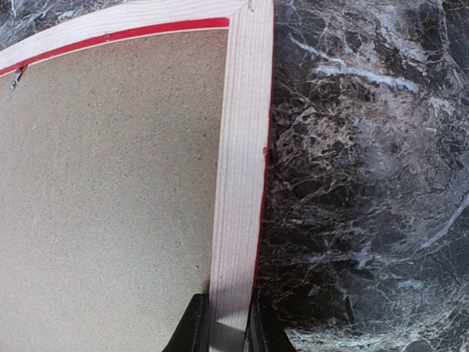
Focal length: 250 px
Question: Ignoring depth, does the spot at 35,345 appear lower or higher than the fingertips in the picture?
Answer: In the picture, the spot at 35,345 appears lower than the fingertips.

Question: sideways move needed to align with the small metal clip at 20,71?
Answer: 5.5 inches to the left, roughly.

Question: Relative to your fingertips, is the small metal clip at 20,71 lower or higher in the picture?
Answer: In the picture, the small metal clip at 20,71 appears higher than the fingertips.

